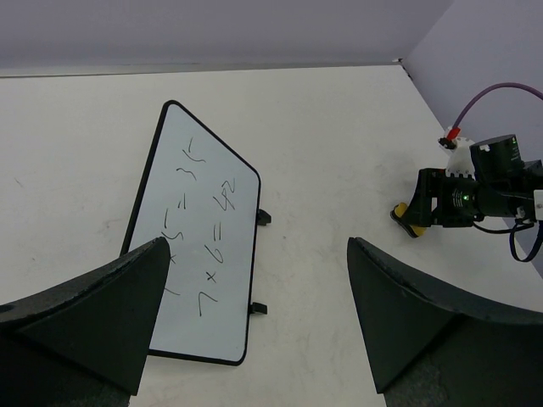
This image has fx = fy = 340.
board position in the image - [229, 246]
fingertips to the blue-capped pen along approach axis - no blue-capped pen in this image
